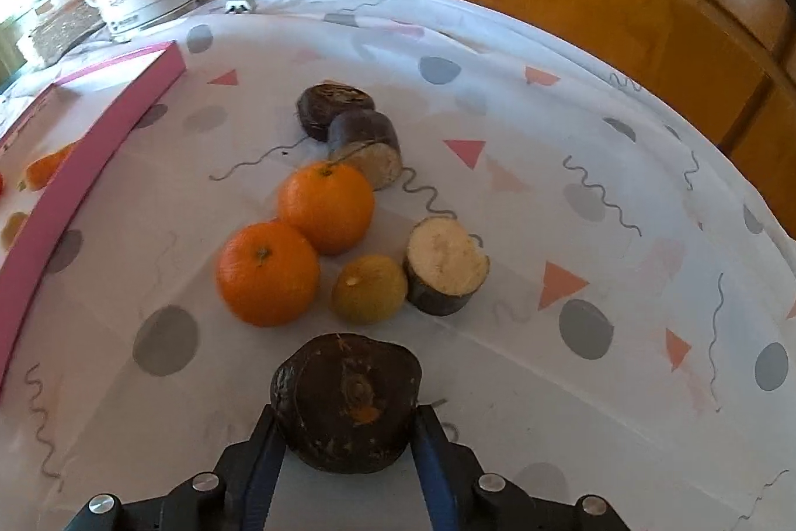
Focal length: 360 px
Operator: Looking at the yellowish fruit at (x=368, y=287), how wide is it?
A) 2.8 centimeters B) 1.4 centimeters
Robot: A
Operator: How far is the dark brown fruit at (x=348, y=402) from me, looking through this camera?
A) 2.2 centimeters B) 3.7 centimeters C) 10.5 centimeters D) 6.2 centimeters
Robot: C
